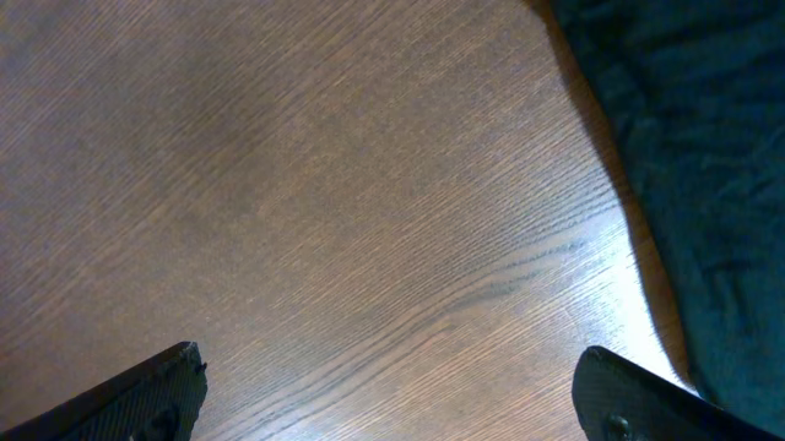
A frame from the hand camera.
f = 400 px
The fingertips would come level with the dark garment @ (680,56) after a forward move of 14.6 cm.
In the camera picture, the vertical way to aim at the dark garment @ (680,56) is up.
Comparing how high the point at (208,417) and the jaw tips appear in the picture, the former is lower.
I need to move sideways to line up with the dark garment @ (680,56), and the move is 14.7 cm right.
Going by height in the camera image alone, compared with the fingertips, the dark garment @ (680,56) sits higher.
